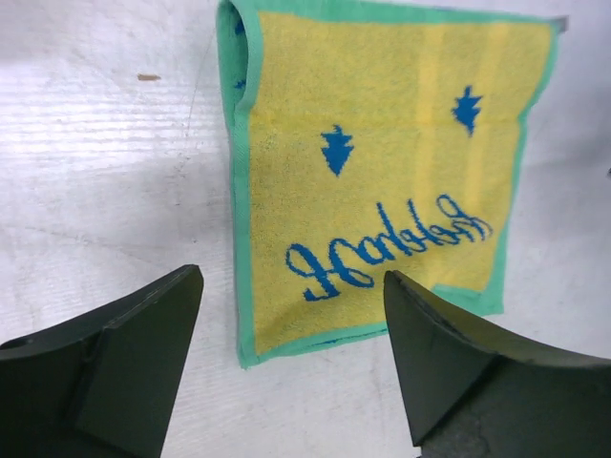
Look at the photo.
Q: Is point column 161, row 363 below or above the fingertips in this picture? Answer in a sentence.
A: Point column 161, row 363 appears below the fingertips in the picture.
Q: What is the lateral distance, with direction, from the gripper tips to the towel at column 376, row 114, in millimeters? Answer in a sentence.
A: The off-center distance of the towel at column 376, row 114 from the gripper centerline is 55 mm to the right.
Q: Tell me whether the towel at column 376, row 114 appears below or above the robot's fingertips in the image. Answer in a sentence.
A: In the image, the towel at column 376, row 114 is above the robot's fingertips.
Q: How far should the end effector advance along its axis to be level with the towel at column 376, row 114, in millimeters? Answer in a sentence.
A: The fingertips would draw even with the towel at column 376, row 114 after a forward move of 157 mm.
